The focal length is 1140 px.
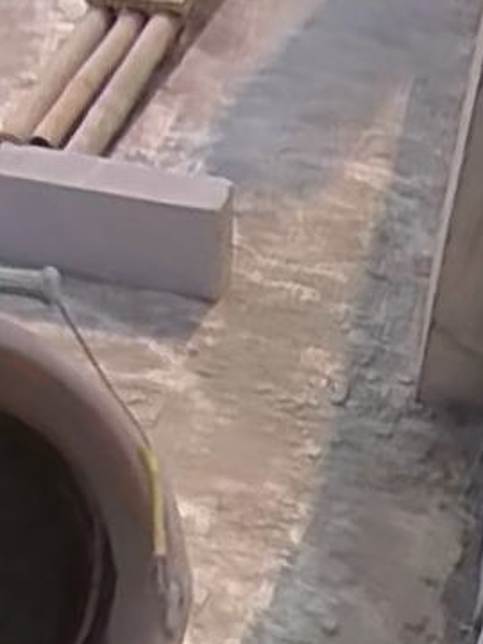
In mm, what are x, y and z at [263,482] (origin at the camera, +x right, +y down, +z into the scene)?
(34, 243, 1707)

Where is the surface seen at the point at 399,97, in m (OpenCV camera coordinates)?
(0.328, -0.461, 2.407)

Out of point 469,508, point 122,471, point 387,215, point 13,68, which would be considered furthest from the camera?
point 13,68

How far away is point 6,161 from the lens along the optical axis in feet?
6.192

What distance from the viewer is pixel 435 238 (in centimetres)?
205.5

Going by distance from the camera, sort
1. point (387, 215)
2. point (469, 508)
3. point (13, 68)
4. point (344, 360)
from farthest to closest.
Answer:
1. point (13, 68)
2. point (387, 215)
3. point (344, 360)
4. point (469, 508)

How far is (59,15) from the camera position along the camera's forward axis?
2503 mm

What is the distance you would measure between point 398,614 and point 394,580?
55 mm

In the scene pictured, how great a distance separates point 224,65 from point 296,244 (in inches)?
21.12

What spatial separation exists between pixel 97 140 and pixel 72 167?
1.179ft

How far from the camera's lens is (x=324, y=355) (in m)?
1.885

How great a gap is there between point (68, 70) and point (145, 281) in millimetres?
620

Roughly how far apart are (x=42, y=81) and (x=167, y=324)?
2.351 feet

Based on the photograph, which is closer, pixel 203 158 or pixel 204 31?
pixel 203 158

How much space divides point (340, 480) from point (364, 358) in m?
0.247

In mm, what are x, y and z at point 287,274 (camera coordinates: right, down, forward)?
(81, -83, 2038)

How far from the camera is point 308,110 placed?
2380mm

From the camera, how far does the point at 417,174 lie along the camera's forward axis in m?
2.221

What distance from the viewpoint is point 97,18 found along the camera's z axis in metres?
2.418

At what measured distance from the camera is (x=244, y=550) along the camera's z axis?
1.613 metres

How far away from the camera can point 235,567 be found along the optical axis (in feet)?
5.228

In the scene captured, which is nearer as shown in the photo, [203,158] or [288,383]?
[288,383]
